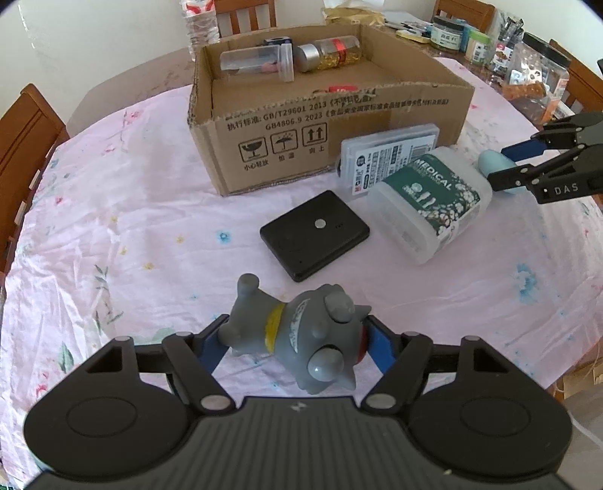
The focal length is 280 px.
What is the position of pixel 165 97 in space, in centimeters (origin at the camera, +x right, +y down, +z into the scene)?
(-20.2, -23.9, 34.6)

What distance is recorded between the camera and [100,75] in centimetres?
86.8

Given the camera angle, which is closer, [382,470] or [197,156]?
[382,470]

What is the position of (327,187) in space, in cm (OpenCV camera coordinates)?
(2.5, -5.5, 23.2)

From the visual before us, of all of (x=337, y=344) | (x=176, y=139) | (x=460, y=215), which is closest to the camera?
(x=337, y=344)

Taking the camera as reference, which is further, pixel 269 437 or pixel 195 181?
pixel 195 181

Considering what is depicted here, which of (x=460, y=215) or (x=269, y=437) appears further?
(x=460, y=215)

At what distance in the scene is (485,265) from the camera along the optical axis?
187mm

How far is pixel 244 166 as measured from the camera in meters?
0.210

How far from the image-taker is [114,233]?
0.219 meters

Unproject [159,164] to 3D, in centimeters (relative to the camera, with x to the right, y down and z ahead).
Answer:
(-14.7, -9.4, 26.2)

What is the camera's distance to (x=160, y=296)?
0.623 ft

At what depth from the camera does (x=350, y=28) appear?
12.68 inches

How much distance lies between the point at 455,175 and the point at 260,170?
0.153m

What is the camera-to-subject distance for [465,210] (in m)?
0.167

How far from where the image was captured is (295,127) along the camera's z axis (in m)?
0.193

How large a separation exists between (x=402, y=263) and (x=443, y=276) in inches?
1.32

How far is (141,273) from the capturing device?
19.9 centimetres

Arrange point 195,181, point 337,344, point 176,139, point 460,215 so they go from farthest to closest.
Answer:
point 176,139, point 195,181, point 460,215, point 337,344

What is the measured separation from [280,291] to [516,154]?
0.273 m

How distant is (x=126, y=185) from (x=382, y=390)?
11.65 inches

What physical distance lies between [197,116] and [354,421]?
0.684 feet

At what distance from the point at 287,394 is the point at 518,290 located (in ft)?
0.636
